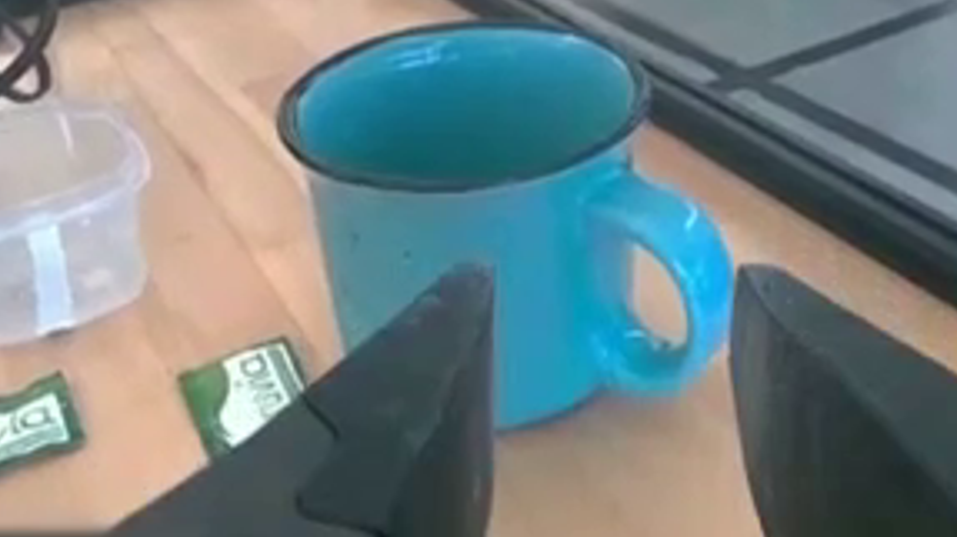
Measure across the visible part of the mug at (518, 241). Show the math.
Physical size ≈ 13.7 cm
Opposite edges: (452, 25), (570, 408)
Size in the image = √((570 − 452)² + (408 − 25)²) = 401 px
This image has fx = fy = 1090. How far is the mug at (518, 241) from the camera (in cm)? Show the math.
Distance from the camera = focal length × physical size / size in the image = 1090 × 13.7 / 401 = 37.2 cm
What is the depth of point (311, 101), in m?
0.342
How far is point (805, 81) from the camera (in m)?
2.444
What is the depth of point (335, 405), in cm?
7.4
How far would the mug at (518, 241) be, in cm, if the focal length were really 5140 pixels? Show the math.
Distance from the camera = focal length × physical size / size in the image = 5140 × 13.7 / 401 = 175.6 cm
